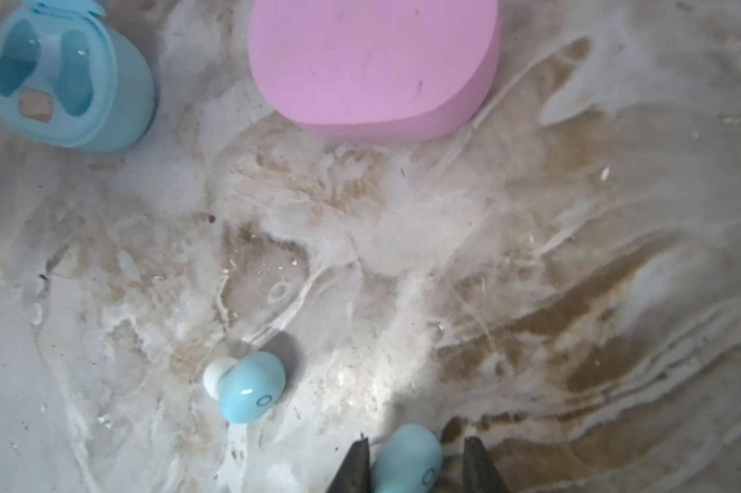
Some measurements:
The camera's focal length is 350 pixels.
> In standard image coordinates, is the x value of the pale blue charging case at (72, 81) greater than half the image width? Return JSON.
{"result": "no"}
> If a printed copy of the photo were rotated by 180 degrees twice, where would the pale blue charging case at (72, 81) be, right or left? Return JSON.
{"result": "left"}
